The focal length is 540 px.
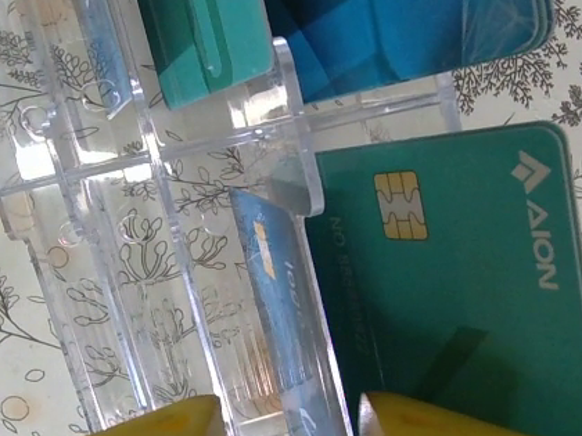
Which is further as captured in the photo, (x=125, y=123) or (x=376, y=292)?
(x=125, y=123)

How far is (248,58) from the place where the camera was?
0.08m

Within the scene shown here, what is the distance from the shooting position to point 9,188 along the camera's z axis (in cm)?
16.7

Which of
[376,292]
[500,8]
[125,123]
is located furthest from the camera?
[125,123]

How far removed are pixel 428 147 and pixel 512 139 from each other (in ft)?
0.04

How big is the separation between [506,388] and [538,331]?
0.46 inches

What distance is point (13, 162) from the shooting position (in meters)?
0.17

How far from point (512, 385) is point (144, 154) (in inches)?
4.98

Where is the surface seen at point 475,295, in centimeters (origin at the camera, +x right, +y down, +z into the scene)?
(2.7, 1.1, 7.9)

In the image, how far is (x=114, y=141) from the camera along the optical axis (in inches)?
6.57

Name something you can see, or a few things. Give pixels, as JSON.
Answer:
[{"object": "blue card", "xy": [291, 352]}, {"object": "clear rack", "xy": [104, 241]}]

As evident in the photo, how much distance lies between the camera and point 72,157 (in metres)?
0.17

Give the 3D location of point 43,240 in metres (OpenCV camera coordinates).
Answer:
(-0.079, 0.007, 0.171)

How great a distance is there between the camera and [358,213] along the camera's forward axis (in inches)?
3.62

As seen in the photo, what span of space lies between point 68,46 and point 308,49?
4.07 inches

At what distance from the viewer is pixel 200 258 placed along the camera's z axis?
17.6 cm

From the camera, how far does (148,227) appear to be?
173 millimetres

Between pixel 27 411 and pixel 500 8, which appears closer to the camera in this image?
pixel 500 8
